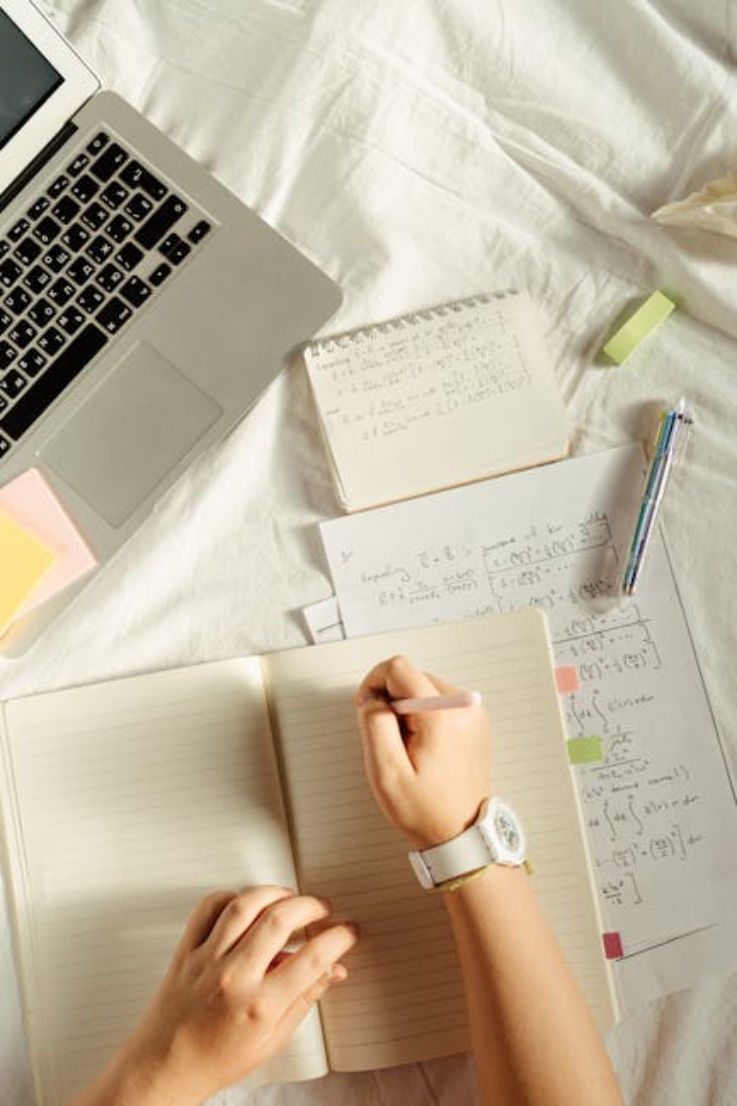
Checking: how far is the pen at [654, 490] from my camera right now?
1036 millimeters or so.

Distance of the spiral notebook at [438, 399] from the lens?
About 1067 millimeters from the camera.

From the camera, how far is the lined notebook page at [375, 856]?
Roughly 1016 millimeters.

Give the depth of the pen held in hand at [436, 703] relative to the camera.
Around 954 millimeters.

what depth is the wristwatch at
961 millimeters or so.

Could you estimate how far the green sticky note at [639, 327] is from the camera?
Approximately 1053 millimeters.

